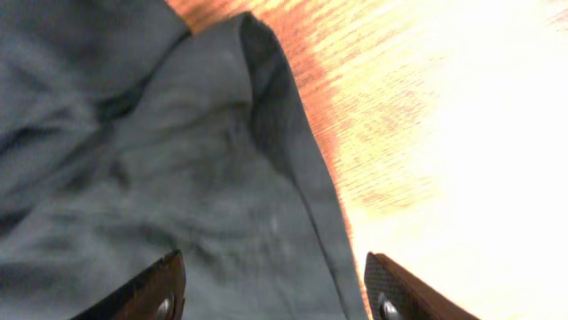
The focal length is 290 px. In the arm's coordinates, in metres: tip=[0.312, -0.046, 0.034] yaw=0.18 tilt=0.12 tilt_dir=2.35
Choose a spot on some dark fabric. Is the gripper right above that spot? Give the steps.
Dark fabric: at (161, 156)
Spot straight below the gripper: (287, 206)
Gap right in the image ≈ -0.058 m
Gap up in the image ≈ 0.023 m
Image right, in the arm's axes = (cos(yaw), sin(yaw)) = (cos(0.18), sin(0.18)) = (0.984, 0.179)
Image up, in the arm's axes = (-sin(yaw), cos(yaw)) = (-0.179, 0.984)
Move = gap right × image right + gap up × image up = -0.058 × (0.984, 0.179) + 0.023 × (-0.179, 0.984) = (-0.061, 0.012) m
Goal = tip + move = (0.312, -0.046) + (-0.061, 0.012) = (0.251, -0.034) m
Length of the move = √((-0.061)² + 0.012²) = 0.062 m
Lined up (within 0.02 m)? 0.062 ≥ 0.02, so no
